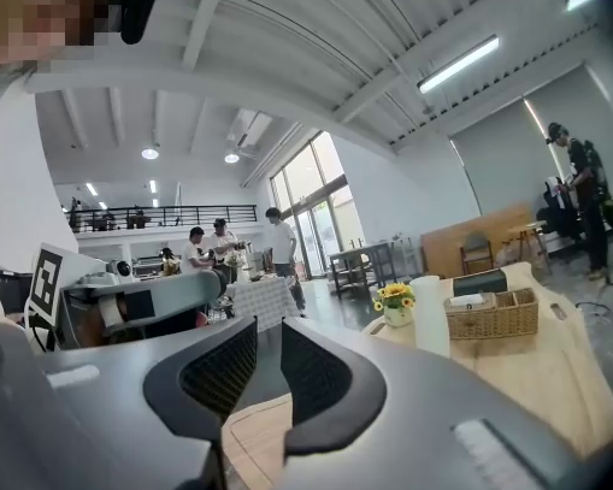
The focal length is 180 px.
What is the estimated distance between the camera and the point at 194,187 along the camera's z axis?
6.365 m

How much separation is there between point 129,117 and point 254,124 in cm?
430.8

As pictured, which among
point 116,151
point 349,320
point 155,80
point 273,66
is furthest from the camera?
point 116,151

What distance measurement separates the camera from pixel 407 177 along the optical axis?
346.0cm

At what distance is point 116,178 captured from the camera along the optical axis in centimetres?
481.1

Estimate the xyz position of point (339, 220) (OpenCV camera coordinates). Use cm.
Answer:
(94.3, -68.4, 525.5)

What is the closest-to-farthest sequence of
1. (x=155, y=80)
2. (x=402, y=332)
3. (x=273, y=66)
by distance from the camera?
(x=402, y=332) < (x=155, y=80) < (x=273, y=66)

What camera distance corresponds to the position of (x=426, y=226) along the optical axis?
3.350 m

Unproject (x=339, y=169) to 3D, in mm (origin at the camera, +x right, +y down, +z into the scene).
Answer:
(979, -2154, 5010)

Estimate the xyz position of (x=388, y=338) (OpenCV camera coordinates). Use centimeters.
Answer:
(31.6, 35.4, 64.8)

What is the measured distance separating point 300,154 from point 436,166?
443.6 centimetres

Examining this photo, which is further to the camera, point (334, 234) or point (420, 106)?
point (334, 234)

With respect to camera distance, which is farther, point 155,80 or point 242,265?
point 242,265

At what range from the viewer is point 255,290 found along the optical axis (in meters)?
1.888

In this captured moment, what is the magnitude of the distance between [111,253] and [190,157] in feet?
16.462

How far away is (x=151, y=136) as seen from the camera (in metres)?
4.488

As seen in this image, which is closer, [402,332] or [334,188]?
[402,332]

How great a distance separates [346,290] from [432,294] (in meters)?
3.215

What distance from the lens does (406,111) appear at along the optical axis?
244.9 cm

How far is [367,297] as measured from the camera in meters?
2.897

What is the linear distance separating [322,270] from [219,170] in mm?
6017

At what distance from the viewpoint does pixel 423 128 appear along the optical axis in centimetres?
294.8

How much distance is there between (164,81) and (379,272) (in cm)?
364.9
